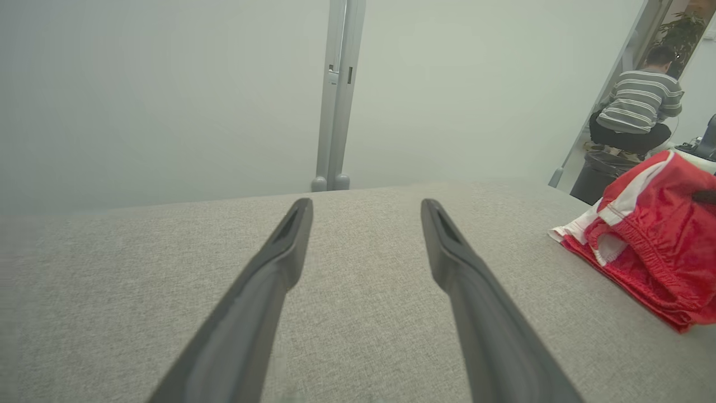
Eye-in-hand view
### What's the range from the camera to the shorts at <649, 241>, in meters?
0.270

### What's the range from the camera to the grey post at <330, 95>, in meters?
0.603

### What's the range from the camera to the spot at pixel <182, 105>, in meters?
0.498

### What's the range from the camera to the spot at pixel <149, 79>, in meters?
0.459

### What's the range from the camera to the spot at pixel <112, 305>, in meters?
0.182

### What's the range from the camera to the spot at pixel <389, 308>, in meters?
0.212

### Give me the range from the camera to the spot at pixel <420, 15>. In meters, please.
0.594

